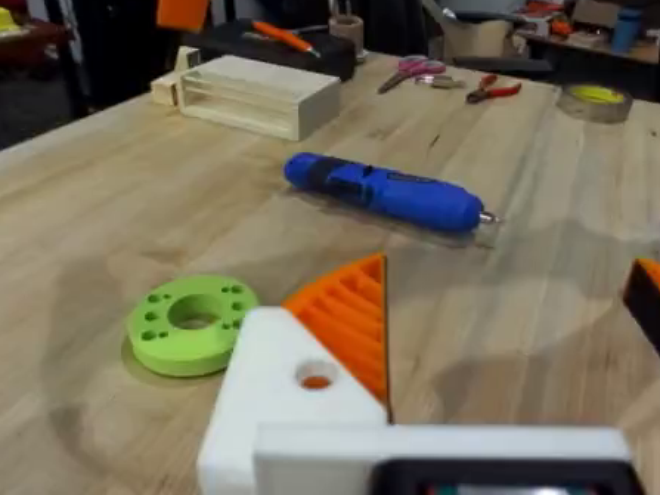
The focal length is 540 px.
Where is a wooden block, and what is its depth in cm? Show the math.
Pixel: (266, 98)
Edges: (180, 80), (337, 113)
Span in the image = sqrt((337 - 180)^2 + (113 - 80)^2) = 160 px
True span: about 21.1 cm
Distance from the camera = focal length * true span / span in the image = 540 * 21.1 / 160 = 71.2 cm
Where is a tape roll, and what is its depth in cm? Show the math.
Pixel: (598, 104)
Edges: (560, 94), (629, 112)
Span in the image = sqrt((629 - 560)^2 + (112 - 94)^2) = 71 px
True span: about 10.2 cm
Distance from the camera = focal length * true span / span in the image = 540 * 10.2 / 71 = 77.6 cm
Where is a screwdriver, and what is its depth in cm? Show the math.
Pixel: (421, 200)
Edges: (284, 167), (499, 220)
Span in the image = sqrt((499 - 284)^2 + (220 - 167)^2) = 221 px
True span: about 22.3 cm
Distance from the camera = focal length * true span / span in the image = 540 * 22.3 / 221 = 54.5 cm
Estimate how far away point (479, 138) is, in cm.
71.3
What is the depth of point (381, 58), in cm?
100.2
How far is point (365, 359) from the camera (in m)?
0.15
